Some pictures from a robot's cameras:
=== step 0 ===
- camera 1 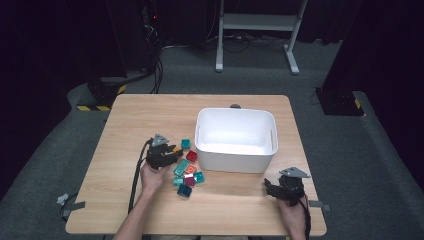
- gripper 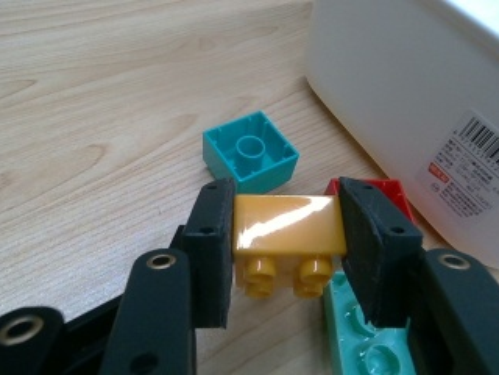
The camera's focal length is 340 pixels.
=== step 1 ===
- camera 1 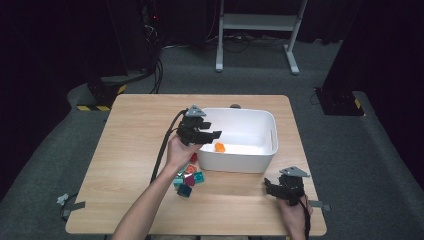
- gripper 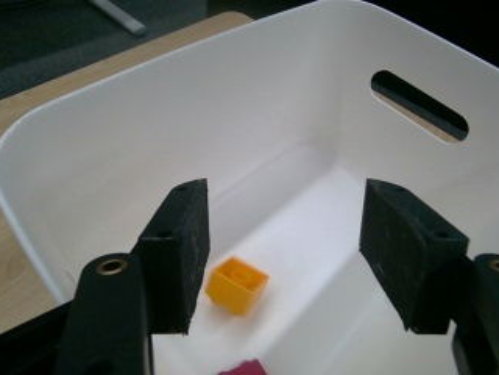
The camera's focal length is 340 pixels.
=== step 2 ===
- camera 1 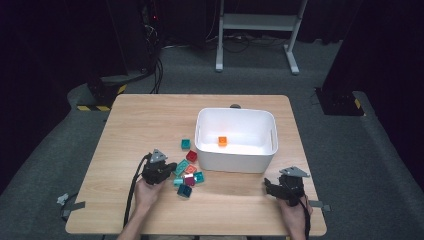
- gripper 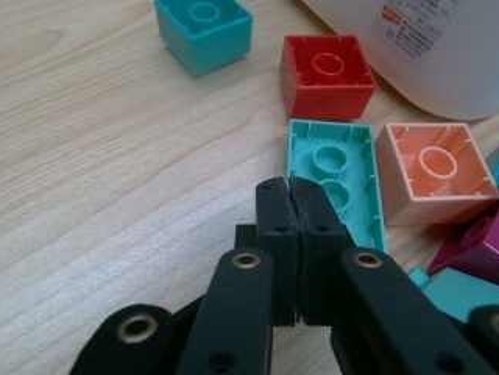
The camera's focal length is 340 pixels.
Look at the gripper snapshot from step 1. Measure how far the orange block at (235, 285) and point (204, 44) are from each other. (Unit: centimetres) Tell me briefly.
Roughly 14.5 cm.

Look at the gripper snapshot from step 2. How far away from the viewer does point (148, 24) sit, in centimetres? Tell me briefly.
Maybe 17.3 cm.

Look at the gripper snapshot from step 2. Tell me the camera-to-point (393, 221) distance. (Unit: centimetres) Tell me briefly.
I'd say 11.6 cm.

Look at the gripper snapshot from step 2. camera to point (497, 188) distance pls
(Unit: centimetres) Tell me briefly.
11.2 cm.

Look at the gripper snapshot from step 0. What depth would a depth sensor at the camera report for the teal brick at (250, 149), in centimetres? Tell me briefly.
About 15.6 cm.

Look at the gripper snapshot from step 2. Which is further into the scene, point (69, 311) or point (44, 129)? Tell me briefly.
I'd go with point (44, 129).

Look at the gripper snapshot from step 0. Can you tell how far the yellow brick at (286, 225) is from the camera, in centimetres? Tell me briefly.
Close to 9.2 cm.

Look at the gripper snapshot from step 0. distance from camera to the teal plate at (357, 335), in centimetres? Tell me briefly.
Around 12.3 cm.

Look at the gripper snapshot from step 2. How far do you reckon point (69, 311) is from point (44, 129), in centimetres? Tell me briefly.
Looks like 7.5 cm.

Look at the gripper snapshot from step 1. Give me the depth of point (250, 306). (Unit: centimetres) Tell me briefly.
Around 23.1 cm.

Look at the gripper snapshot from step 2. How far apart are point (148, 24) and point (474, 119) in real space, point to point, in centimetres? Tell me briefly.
Roughly 16.1 cm in a straight line.

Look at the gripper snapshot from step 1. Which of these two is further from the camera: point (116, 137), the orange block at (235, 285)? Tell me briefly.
The more distant is the orange block at (235, 285).

